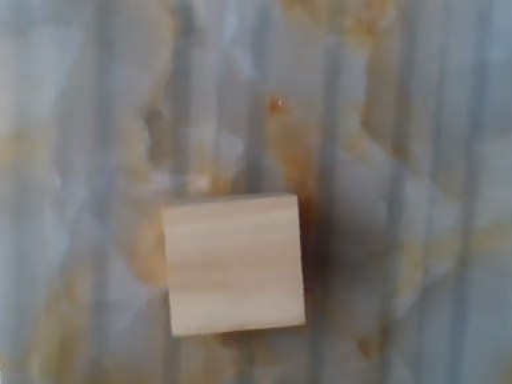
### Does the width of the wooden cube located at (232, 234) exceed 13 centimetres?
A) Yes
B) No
B

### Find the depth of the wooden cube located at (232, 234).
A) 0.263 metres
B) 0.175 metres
A

